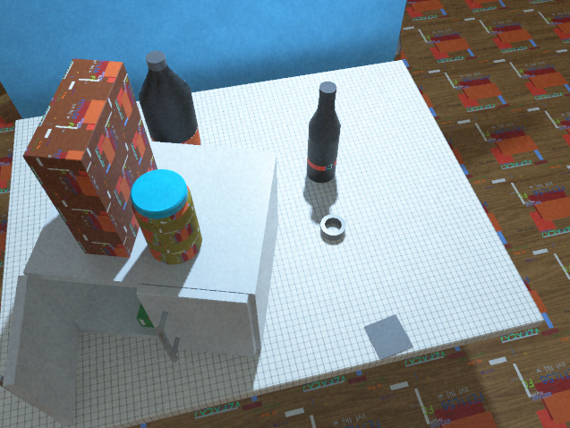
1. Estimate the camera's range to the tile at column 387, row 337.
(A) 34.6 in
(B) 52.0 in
(A) 34.6 in
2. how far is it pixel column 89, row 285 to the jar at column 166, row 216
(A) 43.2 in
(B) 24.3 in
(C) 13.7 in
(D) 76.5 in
(C) 13.7 in
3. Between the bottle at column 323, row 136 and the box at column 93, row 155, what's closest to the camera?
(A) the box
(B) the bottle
(A) the box
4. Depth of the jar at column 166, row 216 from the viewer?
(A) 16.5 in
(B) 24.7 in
(B) 24.7 in
